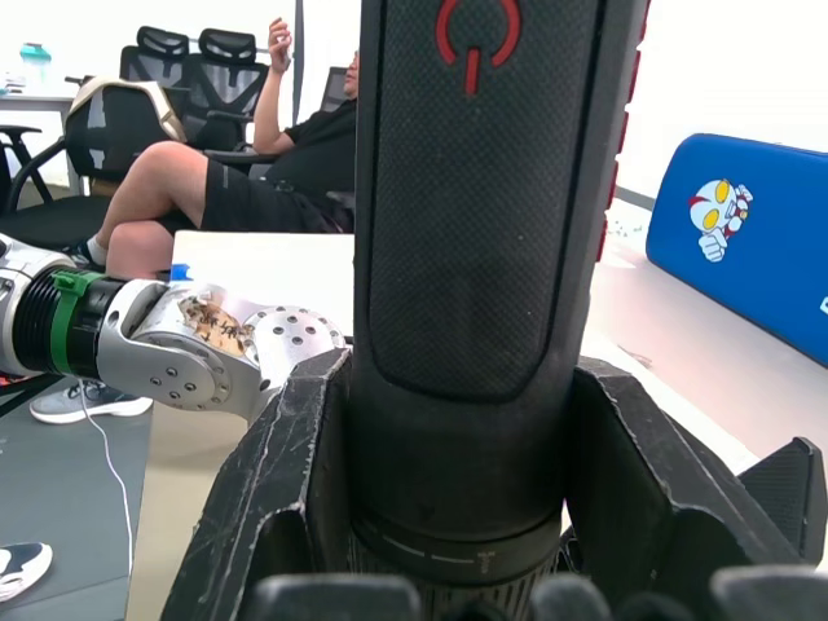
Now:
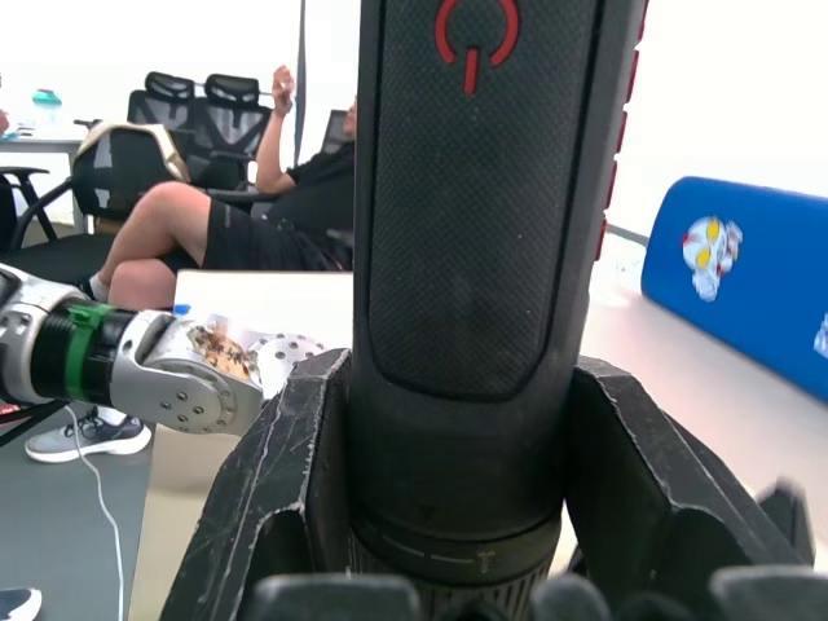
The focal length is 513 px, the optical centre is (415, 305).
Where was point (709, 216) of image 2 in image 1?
[719, 180]
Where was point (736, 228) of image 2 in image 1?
[746, 191]
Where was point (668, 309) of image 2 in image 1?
[672, 273]
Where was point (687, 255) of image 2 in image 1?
[694, 216]
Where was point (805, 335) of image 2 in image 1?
[812, 299]
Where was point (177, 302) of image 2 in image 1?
[175, 263]
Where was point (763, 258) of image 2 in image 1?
[773, 220]
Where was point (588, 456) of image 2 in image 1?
on the gripper
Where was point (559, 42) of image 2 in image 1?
on the gripper
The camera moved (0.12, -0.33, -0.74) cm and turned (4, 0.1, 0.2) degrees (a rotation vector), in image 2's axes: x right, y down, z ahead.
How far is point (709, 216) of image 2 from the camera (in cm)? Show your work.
Match in image 1: (719, 180)
Lens distortion: small
Without the rotation = (719, 180) rotated by (-4, -0.1, -0.2) degrees = (713, 216)
Shift in x = 713 - 709 = 4 px, too small to triangulate
Depth ≈ 64.5 cm
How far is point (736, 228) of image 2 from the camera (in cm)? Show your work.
Match in image 1: (746, 191)
Lens distortion: small
Without the rotation = (746, 191) rotated by (-4, -0.1, -0.2) degrees = (740, 227)
Shift in x = 740 - 736 = 4 px, too small to triangulate
Depth ≈ 60.6 cm
